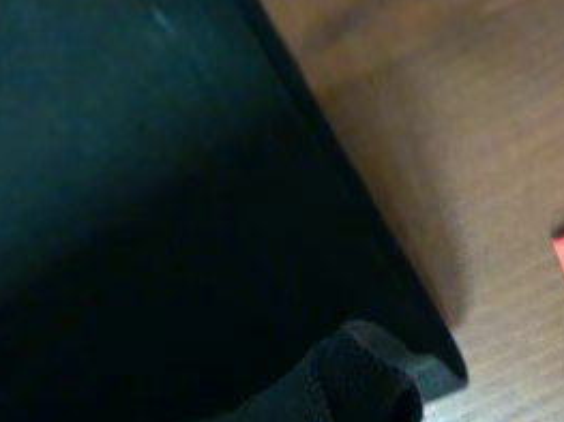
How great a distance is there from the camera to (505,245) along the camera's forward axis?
7.71 inches

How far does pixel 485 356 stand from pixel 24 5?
0.164 metres

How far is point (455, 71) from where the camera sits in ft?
0.632

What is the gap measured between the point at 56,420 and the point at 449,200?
0.452 ft

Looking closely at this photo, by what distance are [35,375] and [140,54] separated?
0.333ft

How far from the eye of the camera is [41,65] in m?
0.207

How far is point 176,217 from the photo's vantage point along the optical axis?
0.207 meters

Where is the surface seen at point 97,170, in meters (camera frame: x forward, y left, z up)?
(0.209, 0.052, 0.011)

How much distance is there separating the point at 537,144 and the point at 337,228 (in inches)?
2.41

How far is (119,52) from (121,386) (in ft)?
0.322

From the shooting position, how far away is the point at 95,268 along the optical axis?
0.696ft

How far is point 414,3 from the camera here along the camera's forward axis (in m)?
0.192

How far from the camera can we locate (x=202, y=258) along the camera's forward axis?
8.17 inches

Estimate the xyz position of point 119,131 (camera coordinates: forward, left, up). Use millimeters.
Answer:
(207, 45, 22)

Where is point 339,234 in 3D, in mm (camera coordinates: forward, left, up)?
(202, -17, -7)

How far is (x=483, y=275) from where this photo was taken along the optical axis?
19.8cm

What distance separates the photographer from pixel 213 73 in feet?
0.661

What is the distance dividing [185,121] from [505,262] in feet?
0.328
